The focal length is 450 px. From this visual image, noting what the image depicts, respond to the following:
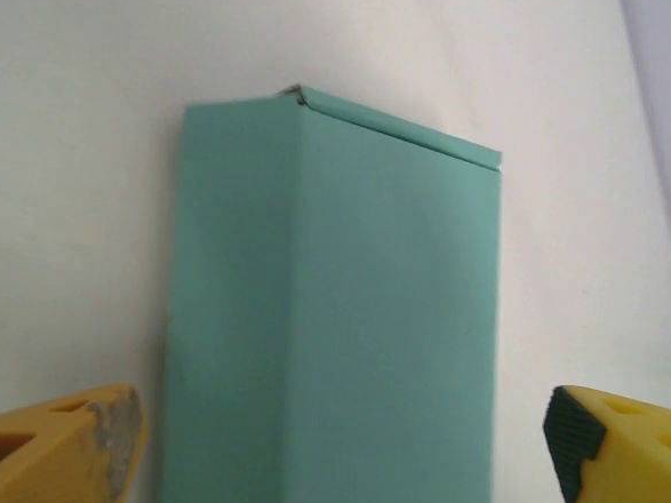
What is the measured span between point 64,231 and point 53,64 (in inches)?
1.74

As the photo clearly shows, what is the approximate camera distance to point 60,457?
2.80 inches

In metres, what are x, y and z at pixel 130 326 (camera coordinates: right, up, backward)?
(-0.059, -0.022, -0.131)

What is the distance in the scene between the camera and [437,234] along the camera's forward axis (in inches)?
5.89

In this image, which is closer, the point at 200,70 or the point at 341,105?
the point at 341,105

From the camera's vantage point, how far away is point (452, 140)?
0.517ft

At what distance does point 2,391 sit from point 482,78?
0.255 metres

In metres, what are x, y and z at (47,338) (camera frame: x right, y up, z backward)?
(-0.075, -0.023, -0.117)

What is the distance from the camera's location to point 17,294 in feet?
0.370

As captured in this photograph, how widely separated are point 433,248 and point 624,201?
1.166 feet

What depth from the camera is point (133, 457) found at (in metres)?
0.094

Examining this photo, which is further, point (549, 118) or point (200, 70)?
point (549, 118)

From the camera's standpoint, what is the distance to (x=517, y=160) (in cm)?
27.7

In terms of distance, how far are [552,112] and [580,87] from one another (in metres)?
0.058

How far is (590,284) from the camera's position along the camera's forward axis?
35.4 cm

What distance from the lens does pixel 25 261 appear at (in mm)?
114

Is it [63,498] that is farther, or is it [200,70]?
[200,70]
